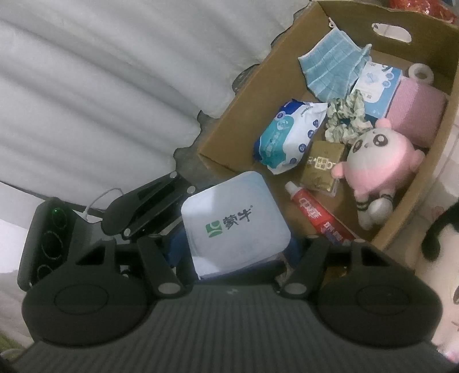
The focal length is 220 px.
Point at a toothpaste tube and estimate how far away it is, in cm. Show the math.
Position in the image: (318, 217)
Edge pixels: (310, 222), (324, 207)
Span in the image = sqrt((324 - 310)^2 + (222 - 207)^2) = 21 px
Physical span ≈ 2.8 cm
Depth = focal length * physical span / span in the image = 220 * 2.8 / 21 = 29.3 cm
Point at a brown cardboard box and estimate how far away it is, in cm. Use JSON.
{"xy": [229, 120], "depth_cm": 38.7}
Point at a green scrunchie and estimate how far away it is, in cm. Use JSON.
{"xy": [347, 117], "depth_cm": 29.3}
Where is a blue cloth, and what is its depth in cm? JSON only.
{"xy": [333, 69], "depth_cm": 34.0}
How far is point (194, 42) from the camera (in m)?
0.93
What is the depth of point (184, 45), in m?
0.91
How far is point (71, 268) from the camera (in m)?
0.06
